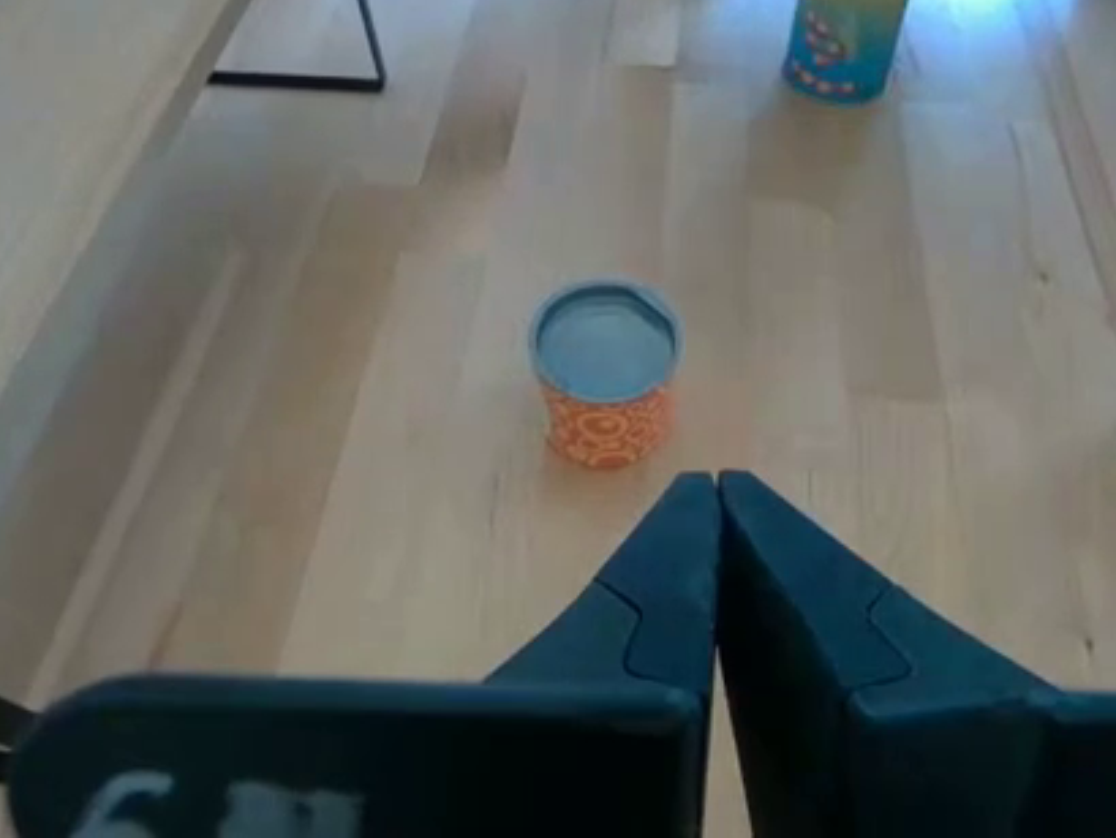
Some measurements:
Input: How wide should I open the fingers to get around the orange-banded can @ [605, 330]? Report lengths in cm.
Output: 5.6 cm
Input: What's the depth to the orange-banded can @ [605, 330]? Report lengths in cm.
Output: 38.8 cm
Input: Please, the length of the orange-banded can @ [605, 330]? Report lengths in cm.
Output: 8.3 cm
